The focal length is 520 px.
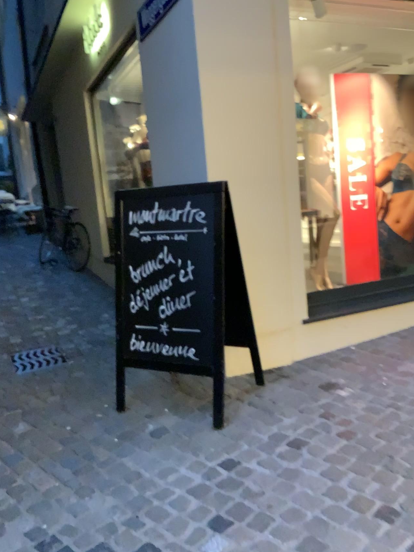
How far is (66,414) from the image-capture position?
293cm

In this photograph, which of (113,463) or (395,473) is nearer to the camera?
(395,473)

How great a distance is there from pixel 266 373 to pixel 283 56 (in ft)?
6.47

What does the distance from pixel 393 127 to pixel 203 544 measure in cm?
401

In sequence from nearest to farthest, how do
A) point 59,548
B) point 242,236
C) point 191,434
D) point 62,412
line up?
point 59,548 → point 191,434 → point 62,412 → point 242,236

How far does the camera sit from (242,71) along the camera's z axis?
3.15 metres

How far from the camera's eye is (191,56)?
3.09m

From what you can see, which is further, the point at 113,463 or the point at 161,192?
the point at 161,192

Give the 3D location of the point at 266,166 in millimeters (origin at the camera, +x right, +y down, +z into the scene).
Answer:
(372, -684, 3266)

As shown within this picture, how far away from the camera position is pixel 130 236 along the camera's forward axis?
9.45ft

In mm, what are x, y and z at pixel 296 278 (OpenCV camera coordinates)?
(587, 15, 3450)

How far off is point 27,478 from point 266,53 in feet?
8.82

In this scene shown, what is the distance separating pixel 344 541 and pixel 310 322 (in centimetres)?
193

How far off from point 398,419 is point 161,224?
1.54 meters

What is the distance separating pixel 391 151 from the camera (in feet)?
15.3

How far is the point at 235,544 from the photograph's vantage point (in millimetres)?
1776

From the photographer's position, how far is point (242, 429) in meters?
2.58

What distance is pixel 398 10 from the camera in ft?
13.4

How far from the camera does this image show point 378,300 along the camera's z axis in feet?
12.6

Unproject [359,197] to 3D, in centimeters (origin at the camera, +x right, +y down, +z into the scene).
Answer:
(133, -68, 458)

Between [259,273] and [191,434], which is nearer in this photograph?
[191,434]

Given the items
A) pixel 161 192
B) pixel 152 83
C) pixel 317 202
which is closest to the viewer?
pixel 161 192

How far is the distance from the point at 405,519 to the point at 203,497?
0.75 m
